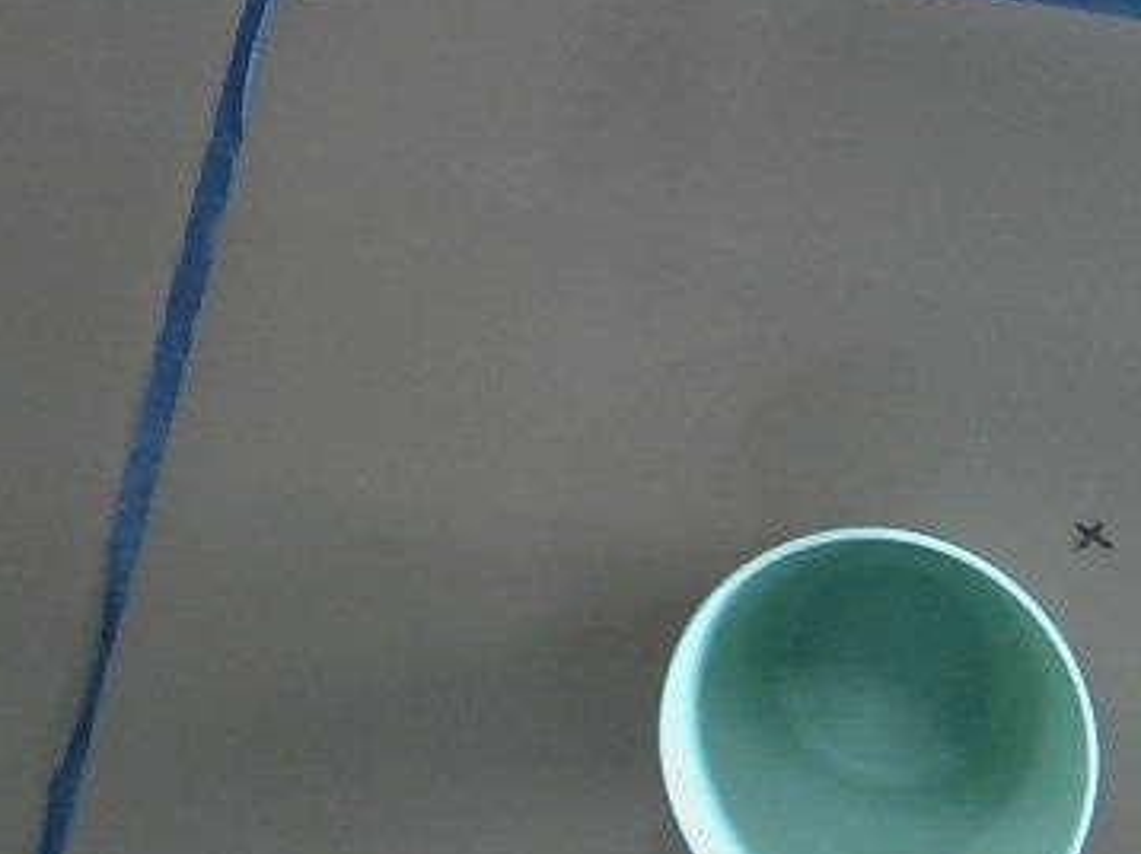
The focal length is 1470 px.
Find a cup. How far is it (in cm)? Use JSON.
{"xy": [878, 709], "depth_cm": 33.9}
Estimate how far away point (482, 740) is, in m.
0.36
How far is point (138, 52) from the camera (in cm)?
40.5
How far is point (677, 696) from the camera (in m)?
0.27
